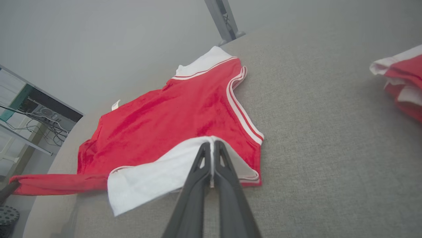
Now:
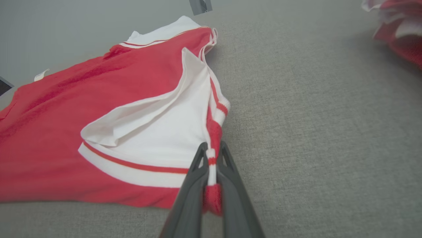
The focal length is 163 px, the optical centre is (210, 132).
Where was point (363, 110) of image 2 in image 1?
[366, 164]
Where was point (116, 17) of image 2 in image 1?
[154, 46]
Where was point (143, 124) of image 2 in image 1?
hidden
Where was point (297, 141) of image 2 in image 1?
[311, 188]
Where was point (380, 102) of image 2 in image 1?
[381, 157]
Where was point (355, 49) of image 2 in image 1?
[368, 99]
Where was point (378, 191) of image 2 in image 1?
[368, 231]
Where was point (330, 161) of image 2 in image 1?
[334, 206]
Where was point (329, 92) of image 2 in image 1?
[339, 146]
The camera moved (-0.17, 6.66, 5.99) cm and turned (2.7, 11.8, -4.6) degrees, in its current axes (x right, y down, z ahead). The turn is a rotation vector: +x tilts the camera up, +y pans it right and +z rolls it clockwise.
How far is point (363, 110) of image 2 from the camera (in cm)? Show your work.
In image 1: (366, 164)
Lens distortion: too large to triangulate
Depth ~ 11.9 cm
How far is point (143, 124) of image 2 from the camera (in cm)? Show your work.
In image 1: hidden, so can't triangulate
Depth ~ 14.6 cm
